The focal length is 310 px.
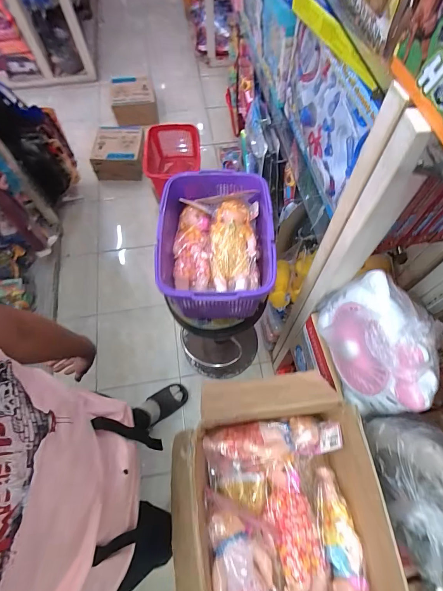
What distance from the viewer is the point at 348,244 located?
559 millimetres

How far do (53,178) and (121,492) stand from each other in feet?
5.872

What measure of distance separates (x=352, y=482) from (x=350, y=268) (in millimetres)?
436

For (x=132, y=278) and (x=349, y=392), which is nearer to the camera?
(x=349, y=392)

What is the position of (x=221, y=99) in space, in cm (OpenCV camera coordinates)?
(0.8, -132.9, 213.8)

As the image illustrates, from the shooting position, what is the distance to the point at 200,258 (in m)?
0.865

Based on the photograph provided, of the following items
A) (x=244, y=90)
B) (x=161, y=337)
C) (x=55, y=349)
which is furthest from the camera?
(x=161, y=337)

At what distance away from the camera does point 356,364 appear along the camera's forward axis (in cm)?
60.9

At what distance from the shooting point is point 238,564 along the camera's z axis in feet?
1.824

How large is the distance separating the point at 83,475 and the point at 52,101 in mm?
2748

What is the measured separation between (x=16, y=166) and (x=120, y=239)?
58.3cm

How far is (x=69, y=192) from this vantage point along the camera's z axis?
193.8 cm

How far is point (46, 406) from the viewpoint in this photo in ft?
1.124

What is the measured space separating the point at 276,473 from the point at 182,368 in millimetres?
857

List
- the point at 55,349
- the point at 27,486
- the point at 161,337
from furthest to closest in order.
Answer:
the point at 161,337, the point at 55,349, the point at 27,486

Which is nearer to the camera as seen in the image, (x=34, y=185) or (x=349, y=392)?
(x=349, y=392)

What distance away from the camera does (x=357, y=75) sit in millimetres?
550

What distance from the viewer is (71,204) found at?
1.865 meters

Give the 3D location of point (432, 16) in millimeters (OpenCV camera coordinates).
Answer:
(217, -285, 314)

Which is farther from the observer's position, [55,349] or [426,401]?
[55,349]

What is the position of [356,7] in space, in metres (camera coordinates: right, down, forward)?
(0.205, -0.433, 0.467)

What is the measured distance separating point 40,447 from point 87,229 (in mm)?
1747

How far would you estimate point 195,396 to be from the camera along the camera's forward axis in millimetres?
1420
